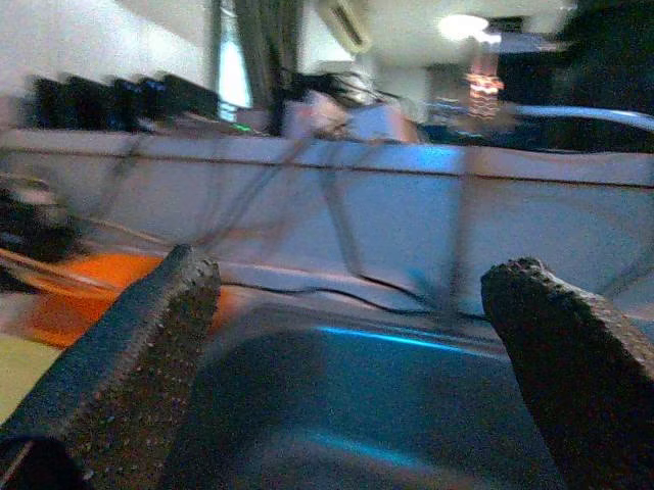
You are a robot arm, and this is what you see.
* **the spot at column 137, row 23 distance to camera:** 1.07 meters
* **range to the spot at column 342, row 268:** 0.59 meters
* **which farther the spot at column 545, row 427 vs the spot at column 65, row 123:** the spot at column 65, row 123
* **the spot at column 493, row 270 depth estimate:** 0.10 meters
